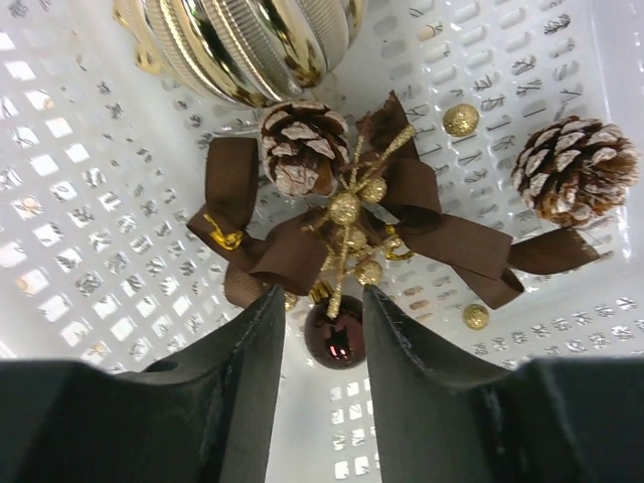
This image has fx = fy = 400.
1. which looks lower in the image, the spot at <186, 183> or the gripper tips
The gripper tips are lower in the image.
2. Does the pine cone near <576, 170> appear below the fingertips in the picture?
No.
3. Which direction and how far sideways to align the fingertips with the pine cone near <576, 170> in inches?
Close to 3.8 inches right.
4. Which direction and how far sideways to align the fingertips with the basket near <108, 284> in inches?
Close to 3.1 inches left.
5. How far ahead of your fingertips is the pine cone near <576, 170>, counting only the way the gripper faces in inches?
Around 1.3 inches to go.
